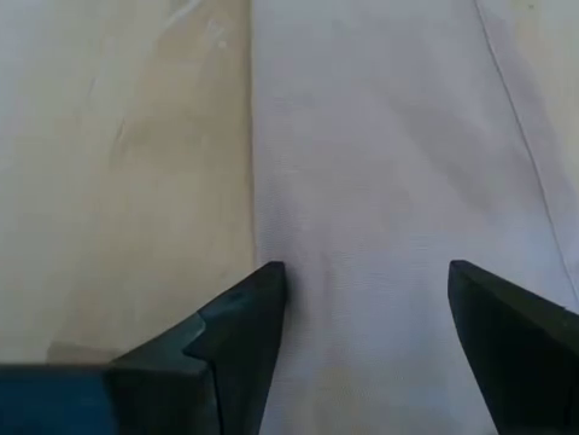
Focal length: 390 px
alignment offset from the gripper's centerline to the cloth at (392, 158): 1 cm right, 3 cm up
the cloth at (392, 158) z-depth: 13 cm
